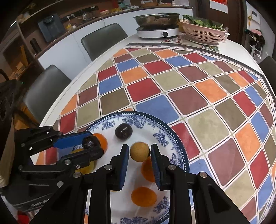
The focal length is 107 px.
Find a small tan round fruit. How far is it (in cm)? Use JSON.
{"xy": [139, 151], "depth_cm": 11.5}
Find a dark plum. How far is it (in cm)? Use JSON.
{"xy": [89, 142], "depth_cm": 13.1}
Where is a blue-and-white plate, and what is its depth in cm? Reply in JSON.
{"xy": [165, 133], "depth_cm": 16.8}
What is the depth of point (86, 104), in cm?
27.1
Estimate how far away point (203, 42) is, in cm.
33.5
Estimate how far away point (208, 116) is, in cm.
17.8
